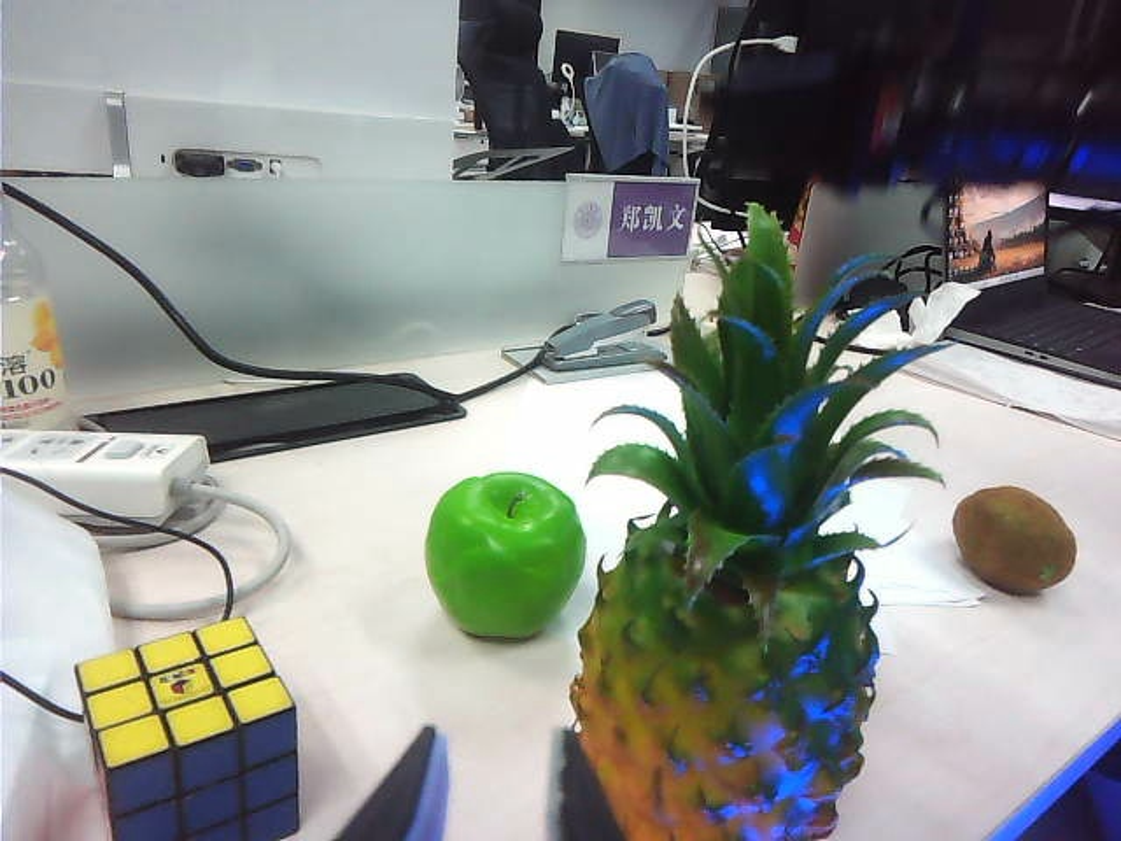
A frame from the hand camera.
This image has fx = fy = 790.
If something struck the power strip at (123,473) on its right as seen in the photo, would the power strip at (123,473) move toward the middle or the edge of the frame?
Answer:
The edge.
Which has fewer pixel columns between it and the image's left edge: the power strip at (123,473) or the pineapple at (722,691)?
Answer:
The power strip.
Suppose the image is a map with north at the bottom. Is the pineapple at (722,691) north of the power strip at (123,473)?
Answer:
Yes.
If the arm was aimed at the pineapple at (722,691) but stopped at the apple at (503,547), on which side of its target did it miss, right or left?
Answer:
Left.
